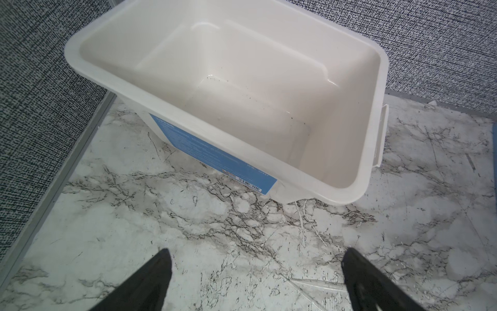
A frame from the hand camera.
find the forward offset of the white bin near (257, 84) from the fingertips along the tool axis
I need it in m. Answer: 0.34
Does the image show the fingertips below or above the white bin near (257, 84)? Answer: below
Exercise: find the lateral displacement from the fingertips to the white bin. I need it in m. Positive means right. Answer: 0.01
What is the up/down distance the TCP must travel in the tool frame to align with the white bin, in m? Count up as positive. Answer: 0.05
